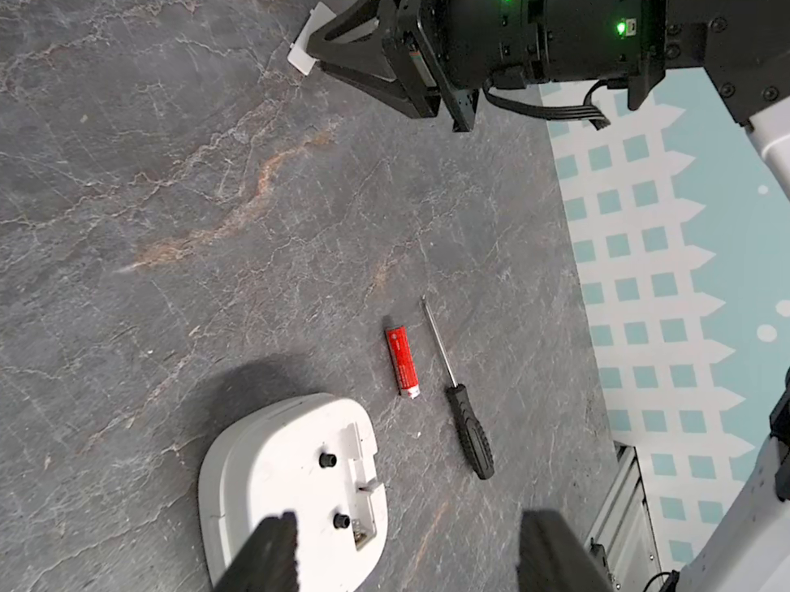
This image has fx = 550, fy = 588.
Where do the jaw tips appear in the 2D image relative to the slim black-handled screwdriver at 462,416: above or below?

Below.

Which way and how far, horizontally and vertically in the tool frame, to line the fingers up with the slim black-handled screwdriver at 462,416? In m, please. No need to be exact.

Right by 0.05 meters, down by 0.22 meters.

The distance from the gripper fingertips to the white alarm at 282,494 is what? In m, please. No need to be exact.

0.17 meters.

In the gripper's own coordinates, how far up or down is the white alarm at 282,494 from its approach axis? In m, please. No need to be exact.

Down by 0.12 meters.

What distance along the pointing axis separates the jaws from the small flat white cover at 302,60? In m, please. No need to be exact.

0.31 meters.

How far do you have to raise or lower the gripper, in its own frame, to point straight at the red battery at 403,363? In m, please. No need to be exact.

Down by 0.16 meters.

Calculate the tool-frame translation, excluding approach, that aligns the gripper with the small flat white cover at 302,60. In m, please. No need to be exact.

Left by 0.07 meters, up by 0.02 meters.

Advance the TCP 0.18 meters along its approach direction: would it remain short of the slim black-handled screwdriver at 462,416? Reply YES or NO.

YES.

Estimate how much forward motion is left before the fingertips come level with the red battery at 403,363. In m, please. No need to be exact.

0.24 meters.

